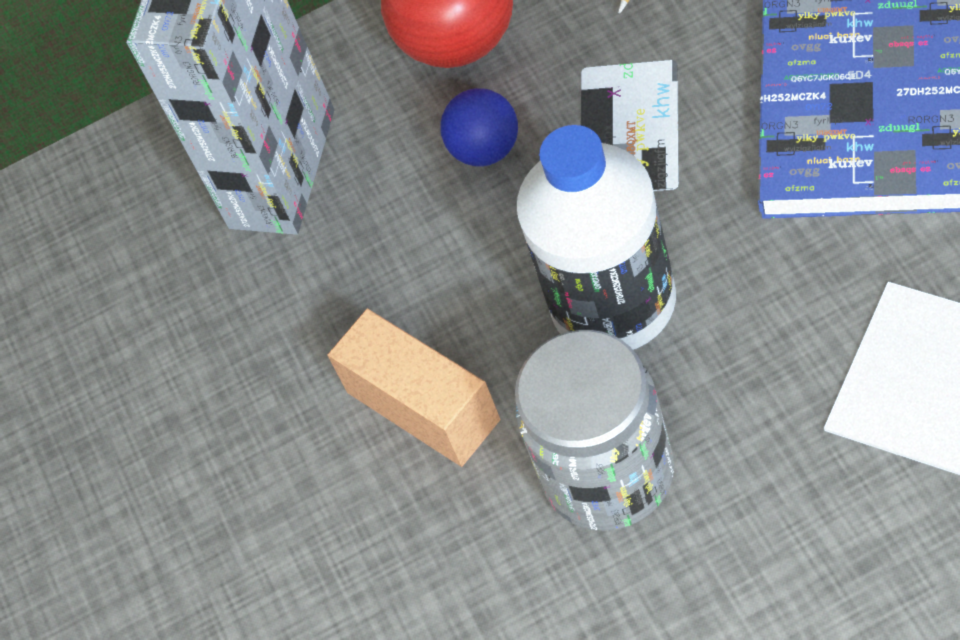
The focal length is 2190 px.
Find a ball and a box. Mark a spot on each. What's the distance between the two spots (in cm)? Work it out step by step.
Ball: pixel (479, 127), depth ≈ 118.2 cm
Box: pixel (414, 387), depth ≈ 110.4 cm
Offset in the image plane ≈ 14.2 cm
Depth offset = 118.2 - 110.4 = 7.8 cm
Distance = √(offset in the image plane² + depth offset²) = √(14.2² + 7.8²) = 16.2 cm
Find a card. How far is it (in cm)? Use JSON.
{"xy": [636, 114], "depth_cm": 121.3}
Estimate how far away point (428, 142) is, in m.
1.232
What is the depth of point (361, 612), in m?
1.096
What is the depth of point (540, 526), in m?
1.100
